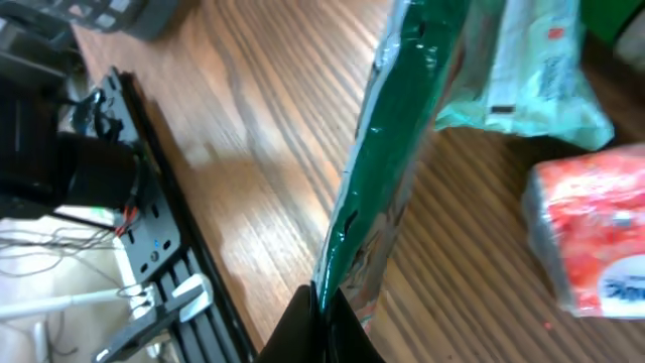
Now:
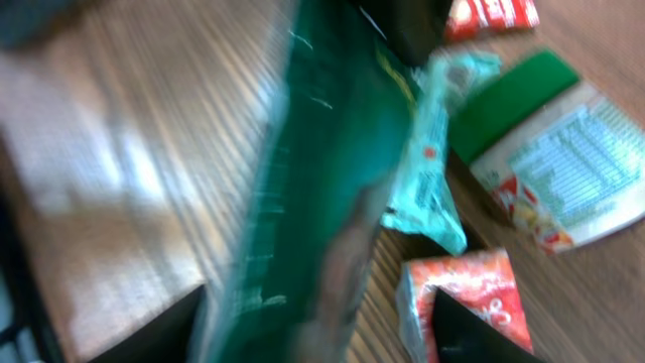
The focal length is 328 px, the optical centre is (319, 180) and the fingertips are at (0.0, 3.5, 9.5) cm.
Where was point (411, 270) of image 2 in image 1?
[540, 172]
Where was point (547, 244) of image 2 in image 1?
out of view
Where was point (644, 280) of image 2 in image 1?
out of view
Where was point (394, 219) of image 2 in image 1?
[513, 121]
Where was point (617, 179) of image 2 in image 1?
out of view
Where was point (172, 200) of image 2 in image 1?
[288, 138]
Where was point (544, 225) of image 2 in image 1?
out of view
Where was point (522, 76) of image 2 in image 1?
out of view
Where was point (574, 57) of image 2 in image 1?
out of view
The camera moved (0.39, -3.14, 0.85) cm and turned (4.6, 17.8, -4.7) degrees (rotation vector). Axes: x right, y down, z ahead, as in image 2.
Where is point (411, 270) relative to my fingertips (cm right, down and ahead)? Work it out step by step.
In image 1: (540, 172)
Lens distortion: small
Corrected for the turn = (540, 172) rotated by (-4.6, -17.8, 4.7) degrees = (414, 210)
Shift in y = 210 - 270 = -60 px
Pixels from centre = 210 - 180 = 30 px
Depth = (focal length * move down - pixels from centre * move ahead) / shift = (328 * (-3.14) - 30 * 0.85) / (-60) = (-1029.92 - 25.5) / (-60) = -1055.42 / (-60) = 17.6 cm
Right of the camera = (x - centre x) * depth / focal length = (411 - 319) * 17.6 / 328 = 4.9 cm
Down from the camera = (y - centre y) * depth / focal length = (270 - 180) * 17.6 / 328 = 4.8 cm
From the fingertips = (right, down, depth) - fingertips = (4.9, 4.8, 17.6) - (0.0, 3.5, 9.5) = (4.9, 1.3, 8.1) cm
Would the fingertips close on that exact spot? no
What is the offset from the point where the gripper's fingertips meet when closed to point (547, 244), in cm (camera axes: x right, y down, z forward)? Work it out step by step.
In image 1: out of view, so can't triangulate
Estimated depth: about 15.4 cm
Right of the camera: about 10.9 cm
Down from the camera: about 3.0 cm
From the fingertips = (right, down, depth) - fingertips = (10.9, 3.0, 15.4) - (0.0, 3.5, 9.5) = (10.9, -0.5, 5.9) cm
Would the fingertips close on that exact spot? no
